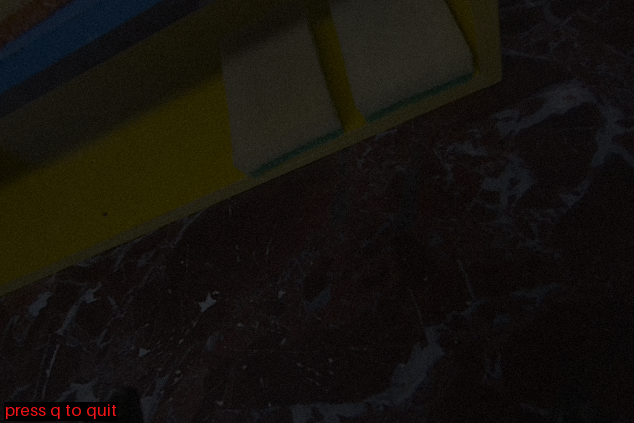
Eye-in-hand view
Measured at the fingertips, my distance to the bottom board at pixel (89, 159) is 33.4 cm.
